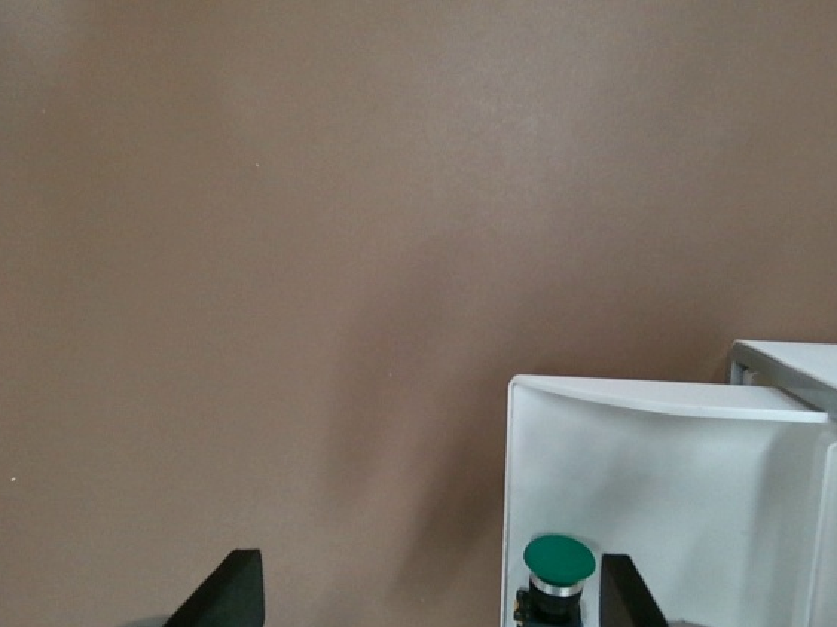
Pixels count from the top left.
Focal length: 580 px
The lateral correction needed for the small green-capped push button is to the right.
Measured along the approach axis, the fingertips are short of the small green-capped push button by 14 centimetres.
